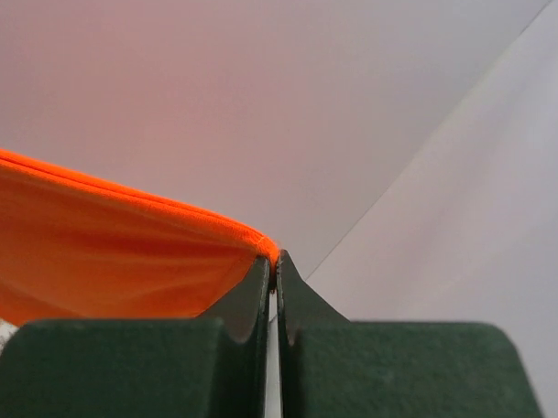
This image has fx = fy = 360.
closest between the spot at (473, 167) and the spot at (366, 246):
spot at (473, 167)
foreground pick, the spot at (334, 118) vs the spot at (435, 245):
spot at (435, 245)
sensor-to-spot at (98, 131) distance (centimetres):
59.9
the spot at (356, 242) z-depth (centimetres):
63.8
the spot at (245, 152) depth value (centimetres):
60.5
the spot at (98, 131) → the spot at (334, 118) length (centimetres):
39.1
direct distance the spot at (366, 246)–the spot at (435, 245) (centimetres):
16.2
